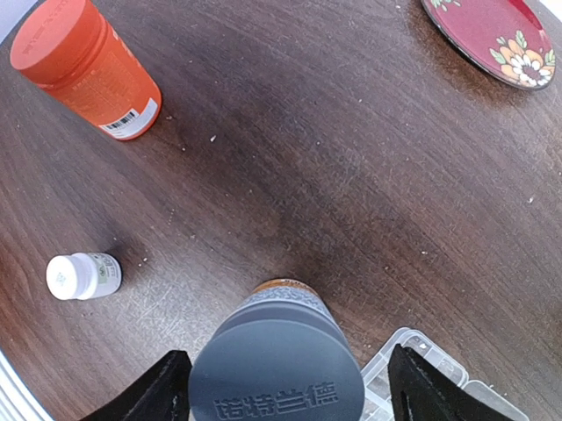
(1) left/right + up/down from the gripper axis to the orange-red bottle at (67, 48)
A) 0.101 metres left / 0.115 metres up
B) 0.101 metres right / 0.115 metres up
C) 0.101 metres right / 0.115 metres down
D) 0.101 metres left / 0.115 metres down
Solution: A)
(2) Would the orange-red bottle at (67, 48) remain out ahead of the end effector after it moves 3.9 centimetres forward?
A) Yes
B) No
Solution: A)
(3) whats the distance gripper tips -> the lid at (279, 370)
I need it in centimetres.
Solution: 2.4 centimetres.
